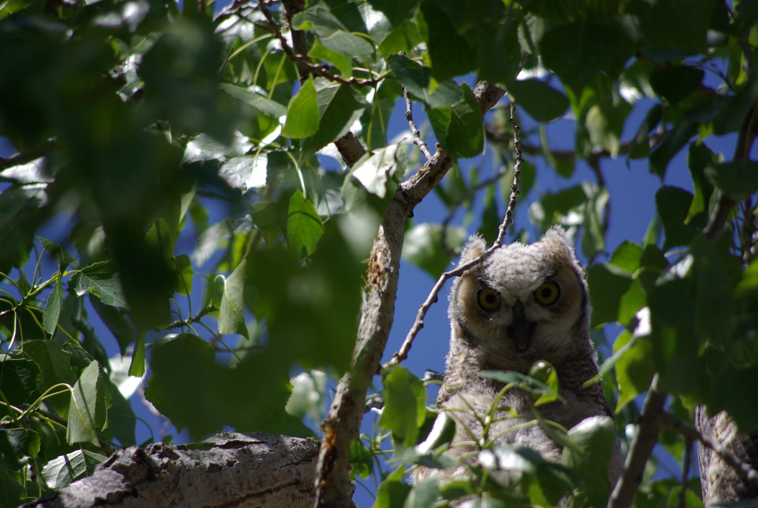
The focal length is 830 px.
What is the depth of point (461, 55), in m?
0.648
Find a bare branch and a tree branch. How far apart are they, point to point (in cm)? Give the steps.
Bare branch: pixel (474, 262), depth ≈ 84.7 cm
Tree branch: pixel (376, 325), depth ≈ 71.6 cm
Difference across the image ≈ 11.3 cm
Depth difference = 84.7 - 71.6 = 13.1 cm
Straight-line distance = √(difference across the image² + depth difference²) = √(11.3² + 13.1²) = 17.3 cm
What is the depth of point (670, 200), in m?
0.672
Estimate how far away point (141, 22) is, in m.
0.516
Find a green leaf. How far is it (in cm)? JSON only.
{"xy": [216, 388], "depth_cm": 48.7}
